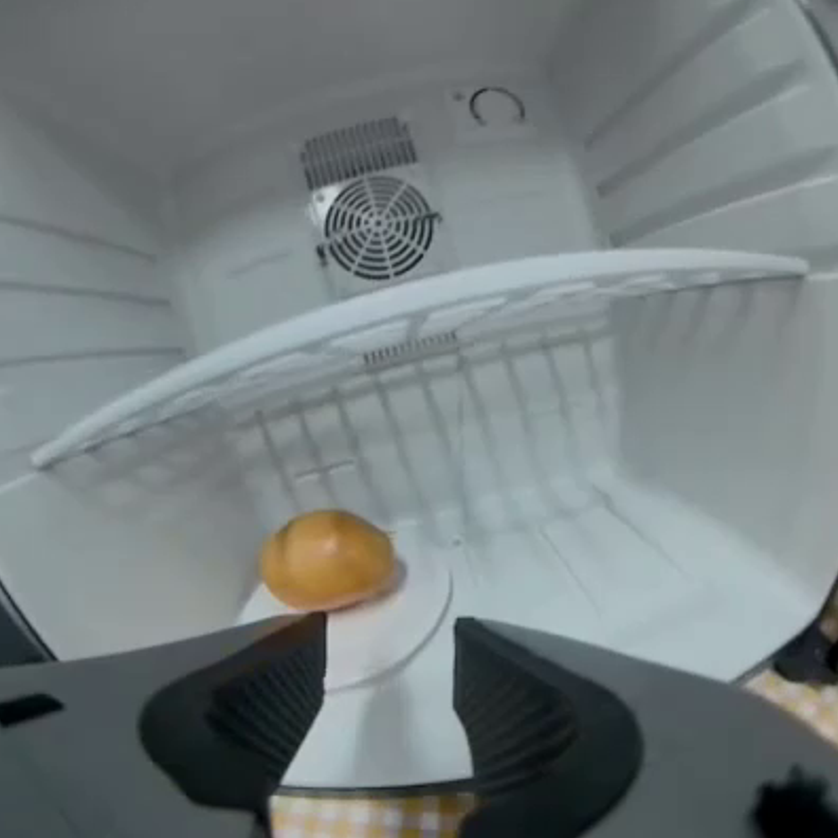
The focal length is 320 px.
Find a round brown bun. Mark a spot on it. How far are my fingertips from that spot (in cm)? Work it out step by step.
Where the fingertips would meet: pixel (372, 606), depth ~ 10.7 cm
Round brown bun: pixel (326, 559), depth ~ 17.9 cm
Forward = object depth - fingertip depth = 17.9 - 10.7 = 7.2 cm
Right of the fingertips ~ -3.1 cm
Down from the fingertips ~ 0.7 cm
Distance = sqrt(forward**2 + right**2 + down**2) = sqrt(7.2**2 + (-3.1)**2 + 0.7**2) = 7.9 cm
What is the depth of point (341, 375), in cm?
25.7
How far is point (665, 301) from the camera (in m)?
0.166
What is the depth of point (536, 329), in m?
0.239
